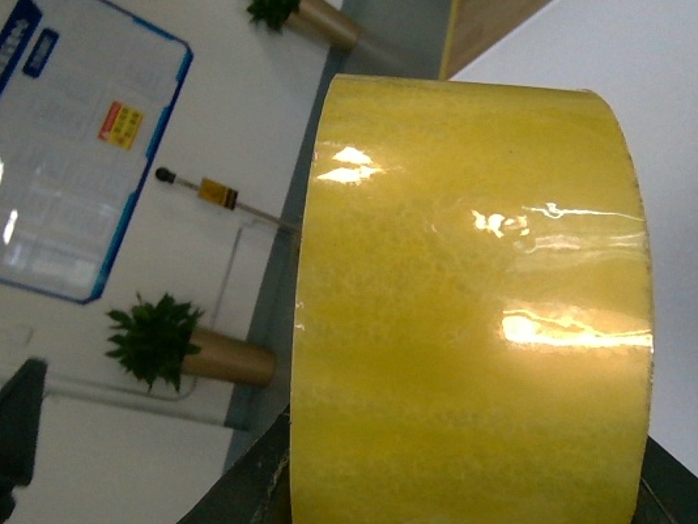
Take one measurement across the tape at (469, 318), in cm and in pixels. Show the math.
Real span ≈ 4.7 cm
Edges: (294, 331), (651, 349)
Span in the image = √((651 - 294)² + (349 - 331)²) = 357 px
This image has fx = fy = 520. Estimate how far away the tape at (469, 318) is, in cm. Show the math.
Depth = focal length × real span / span in the image = 520 × 4.7 / 357 = 6.8 cm
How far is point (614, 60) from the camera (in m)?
0.516
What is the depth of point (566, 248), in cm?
7.1
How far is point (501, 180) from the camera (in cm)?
7.4
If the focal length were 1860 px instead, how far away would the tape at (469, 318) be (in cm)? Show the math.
Depth = focal length × real span / span in the image = 1860 × 4.7 / 357 = 24.5 cm
